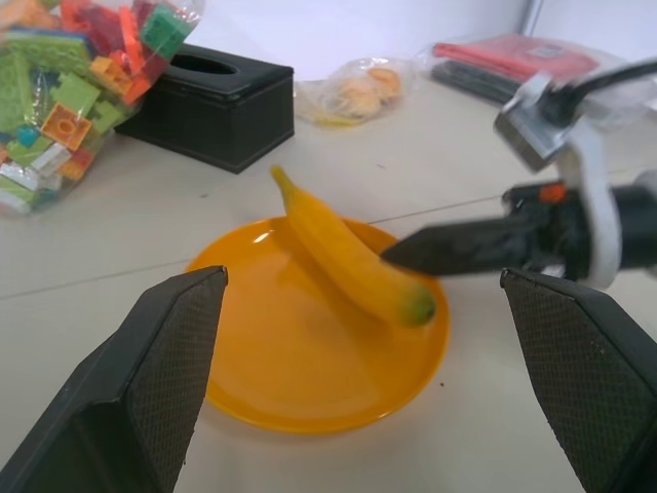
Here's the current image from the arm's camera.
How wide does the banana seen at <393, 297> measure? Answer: roughly 34 mm
